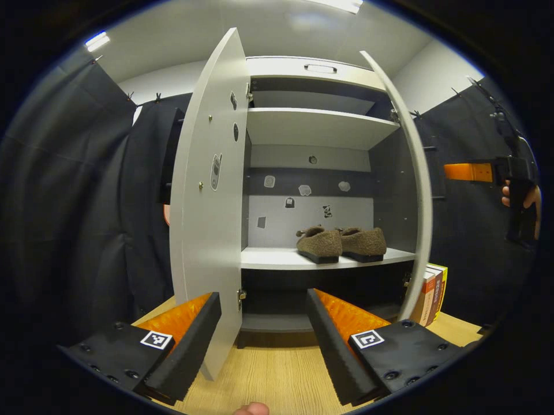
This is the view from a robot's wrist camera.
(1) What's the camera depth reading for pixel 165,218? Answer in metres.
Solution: ~0.919 m
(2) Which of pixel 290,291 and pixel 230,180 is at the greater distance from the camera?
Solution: Pixel 290,291
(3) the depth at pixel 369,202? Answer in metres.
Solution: ~0.787 m
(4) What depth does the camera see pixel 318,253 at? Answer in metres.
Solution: ~0.458 m
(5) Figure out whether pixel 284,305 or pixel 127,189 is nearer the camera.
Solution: Pixel 284,305
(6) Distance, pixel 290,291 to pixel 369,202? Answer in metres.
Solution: ~0.578 m
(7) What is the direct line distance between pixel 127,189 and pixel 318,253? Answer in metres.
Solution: ~1.040 m
